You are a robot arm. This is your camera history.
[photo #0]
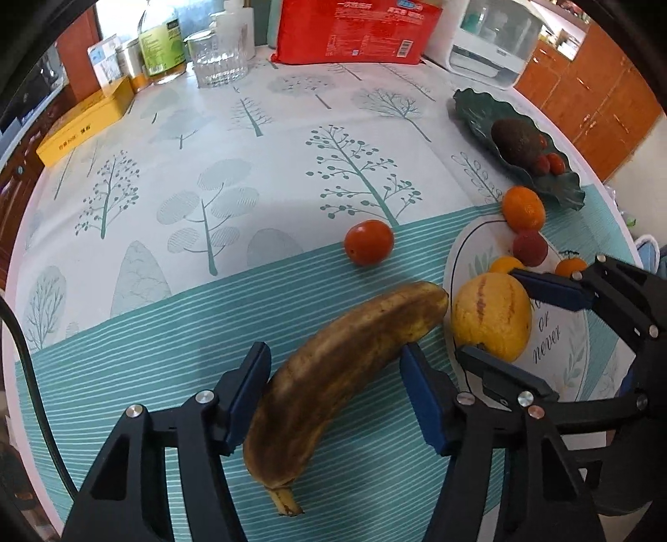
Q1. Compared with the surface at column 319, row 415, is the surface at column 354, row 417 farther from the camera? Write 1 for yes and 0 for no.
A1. 1

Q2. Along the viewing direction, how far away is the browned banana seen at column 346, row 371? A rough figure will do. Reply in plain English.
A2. The depth is 11 cm.

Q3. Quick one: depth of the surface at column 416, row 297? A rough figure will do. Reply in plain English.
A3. 13 cm or so.

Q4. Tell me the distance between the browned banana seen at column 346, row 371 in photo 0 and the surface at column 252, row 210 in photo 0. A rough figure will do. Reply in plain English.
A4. That's roughly 13 cm.

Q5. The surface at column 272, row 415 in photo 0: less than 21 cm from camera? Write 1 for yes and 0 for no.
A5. 1

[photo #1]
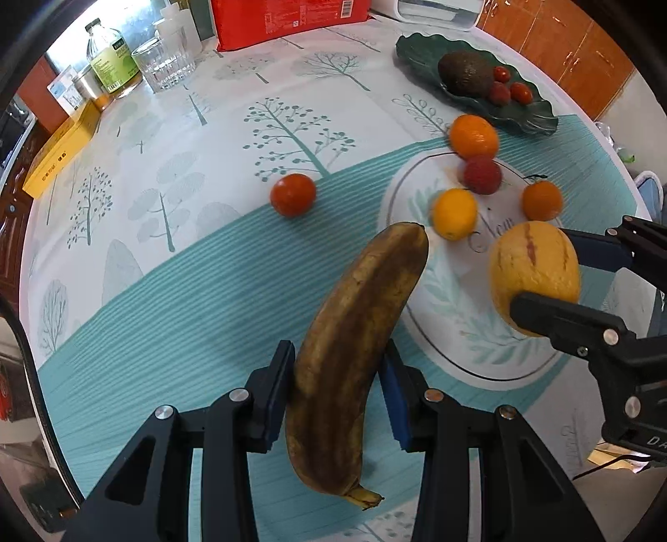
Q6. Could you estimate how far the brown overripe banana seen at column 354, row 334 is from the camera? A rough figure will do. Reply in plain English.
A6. It's about 10 cm away.

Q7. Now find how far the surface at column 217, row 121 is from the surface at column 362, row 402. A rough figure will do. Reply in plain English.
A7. Somewhere around 27 cm.

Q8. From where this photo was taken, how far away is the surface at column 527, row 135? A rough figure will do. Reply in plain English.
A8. Roughly 21 cm.

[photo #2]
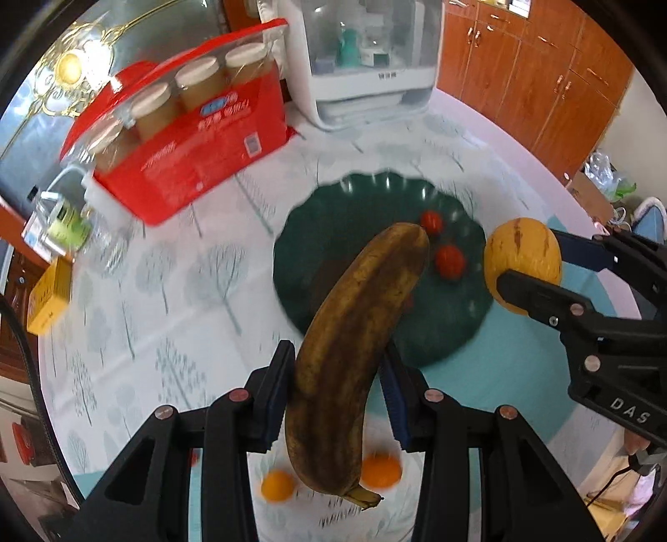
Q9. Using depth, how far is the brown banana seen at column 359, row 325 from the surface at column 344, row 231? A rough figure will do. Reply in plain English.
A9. They're about 21 cm apart.

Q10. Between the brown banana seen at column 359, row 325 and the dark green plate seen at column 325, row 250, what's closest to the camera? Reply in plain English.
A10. The brown banana is nearer.

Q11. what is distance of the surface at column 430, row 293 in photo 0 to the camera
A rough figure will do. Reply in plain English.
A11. That's 13 cm.

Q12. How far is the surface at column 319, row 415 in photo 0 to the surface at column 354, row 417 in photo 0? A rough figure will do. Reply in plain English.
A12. Roughly 4 cm in a straight line.

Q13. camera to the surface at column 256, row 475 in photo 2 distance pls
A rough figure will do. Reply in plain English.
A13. Approximately 21 cm.

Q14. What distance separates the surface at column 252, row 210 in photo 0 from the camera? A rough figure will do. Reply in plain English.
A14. I'd say 17 cm.

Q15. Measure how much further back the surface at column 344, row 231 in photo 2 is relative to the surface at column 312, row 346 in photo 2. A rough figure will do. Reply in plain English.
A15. The surface at column 344, row 231 in photo 2 sits 20 cm further back.

